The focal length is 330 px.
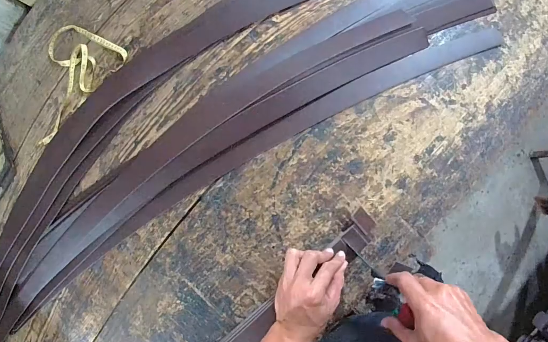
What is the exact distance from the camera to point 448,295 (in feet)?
0.858

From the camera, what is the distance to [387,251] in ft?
1.461

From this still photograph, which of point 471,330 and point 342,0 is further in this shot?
point 342,0

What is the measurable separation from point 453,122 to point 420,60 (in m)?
0.109

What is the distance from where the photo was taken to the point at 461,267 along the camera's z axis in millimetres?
1147

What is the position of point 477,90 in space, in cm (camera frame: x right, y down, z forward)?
(31.0, -13.9, 43.6)

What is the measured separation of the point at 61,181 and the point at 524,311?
172.7 cm

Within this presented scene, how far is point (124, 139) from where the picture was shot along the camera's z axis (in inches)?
19.24

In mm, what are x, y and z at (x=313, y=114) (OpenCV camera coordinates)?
(53, -80, 459)

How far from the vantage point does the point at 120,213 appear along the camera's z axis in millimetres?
486

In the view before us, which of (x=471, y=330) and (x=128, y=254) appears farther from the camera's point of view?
(x=128, y=254)

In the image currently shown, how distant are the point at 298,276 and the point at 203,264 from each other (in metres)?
0.174

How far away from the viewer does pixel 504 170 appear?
1.139 meters

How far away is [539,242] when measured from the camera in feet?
3.550

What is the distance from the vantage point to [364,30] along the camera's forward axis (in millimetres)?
438

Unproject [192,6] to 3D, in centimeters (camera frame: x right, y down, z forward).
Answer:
(-14.5, -27.0, 48.0)

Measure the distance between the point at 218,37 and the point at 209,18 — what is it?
43 millimetres

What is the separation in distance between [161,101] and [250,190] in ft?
0.656

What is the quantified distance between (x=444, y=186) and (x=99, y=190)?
550mm

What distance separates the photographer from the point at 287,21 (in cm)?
46.6
